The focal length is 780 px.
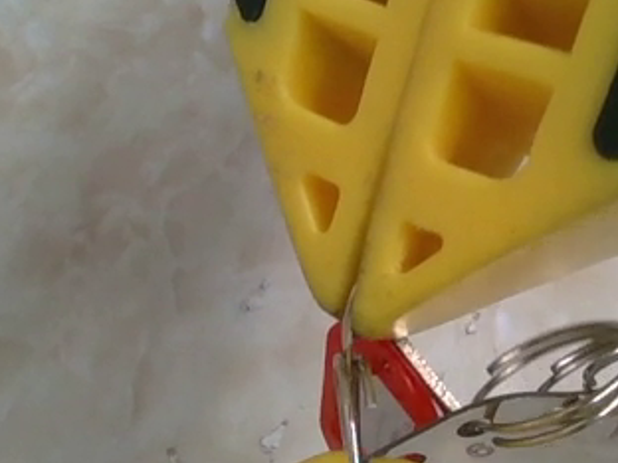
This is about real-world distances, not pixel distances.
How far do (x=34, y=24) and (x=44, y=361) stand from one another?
0.182 meters

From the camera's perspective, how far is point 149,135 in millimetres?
328

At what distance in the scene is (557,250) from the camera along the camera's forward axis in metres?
0.078

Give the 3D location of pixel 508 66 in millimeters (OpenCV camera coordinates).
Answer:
(19, -15, 71)

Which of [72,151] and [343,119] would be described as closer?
[343,119]

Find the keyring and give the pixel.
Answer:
(355, 408)

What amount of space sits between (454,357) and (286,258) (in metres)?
0.071

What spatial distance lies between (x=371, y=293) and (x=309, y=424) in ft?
0.566

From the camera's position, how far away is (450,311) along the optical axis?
0.298ft

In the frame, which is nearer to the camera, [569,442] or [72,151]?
[569,442]

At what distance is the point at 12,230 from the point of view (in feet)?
0.975

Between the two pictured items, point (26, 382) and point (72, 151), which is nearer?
point (26, 382)

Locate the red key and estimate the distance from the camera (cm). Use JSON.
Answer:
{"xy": [393, 378], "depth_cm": 10.0}

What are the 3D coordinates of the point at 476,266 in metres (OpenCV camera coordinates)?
(0.017, 0.003, 0.077)

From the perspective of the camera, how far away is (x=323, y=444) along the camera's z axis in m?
0.245

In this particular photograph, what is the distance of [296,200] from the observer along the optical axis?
0.289 ft

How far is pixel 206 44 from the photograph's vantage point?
364 mm

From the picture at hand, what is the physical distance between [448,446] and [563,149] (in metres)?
0.050

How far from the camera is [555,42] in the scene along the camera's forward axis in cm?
7.8
